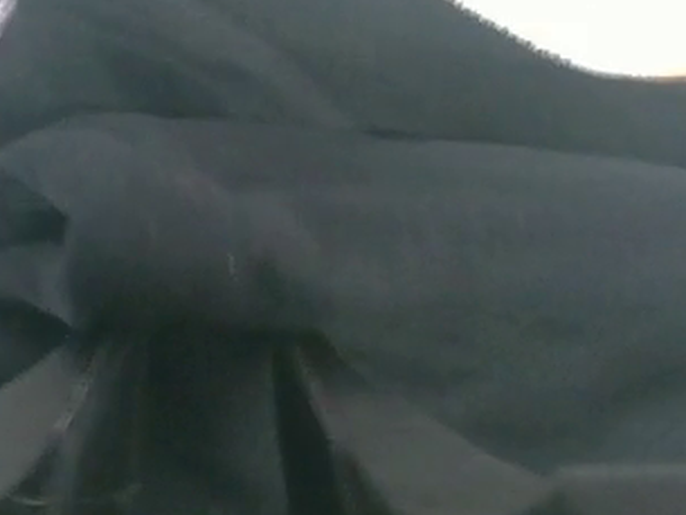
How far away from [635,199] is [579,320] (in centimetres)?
3.0

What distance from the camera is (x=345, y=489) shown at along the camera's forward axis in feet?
0.247

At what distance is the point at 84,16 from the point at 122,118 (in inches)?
0.68

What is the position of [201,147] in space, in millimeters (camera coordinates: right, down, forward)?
(-23, -18, 143)

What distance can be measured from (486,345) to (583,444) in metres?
0.046

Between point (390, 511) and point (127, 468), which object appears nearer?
point (390, 511)

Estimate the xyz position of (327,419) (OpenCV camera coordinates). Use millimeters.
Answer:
(-2, 17, 94)

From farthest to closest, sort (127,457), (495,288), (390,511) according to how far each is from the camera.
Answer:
(495,288) → (127,457) → (390,511)

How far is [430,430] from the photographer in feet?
0.307

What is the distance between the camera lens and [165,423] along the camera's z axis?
0.147 m

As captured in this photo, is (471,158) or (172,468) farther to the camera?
(471,158)

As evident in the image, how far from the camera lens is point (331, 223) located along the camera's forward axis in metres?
0.155

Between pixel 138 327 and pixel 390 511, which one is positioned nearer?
pixel 390 511

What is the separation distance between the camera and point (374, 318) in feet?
0.534

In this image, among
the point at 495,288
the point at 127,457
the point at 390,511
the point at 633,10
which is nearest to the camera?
the point at 390,511

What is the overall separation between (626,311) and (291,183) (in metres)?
0.081

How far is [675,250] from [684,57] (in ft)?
0.169

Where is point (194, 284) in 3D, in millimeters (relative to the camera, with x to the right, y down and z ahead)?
(-23, 4, 137)

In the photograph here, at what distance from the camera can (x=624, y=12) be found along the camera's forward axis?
0.202 metres

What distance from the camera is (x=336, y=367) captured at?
0.112 m

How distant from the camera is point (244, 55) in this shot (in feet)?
0.486

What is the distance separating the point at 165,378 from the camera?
5.72 inches

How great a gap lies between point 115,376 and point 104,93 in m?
0.050
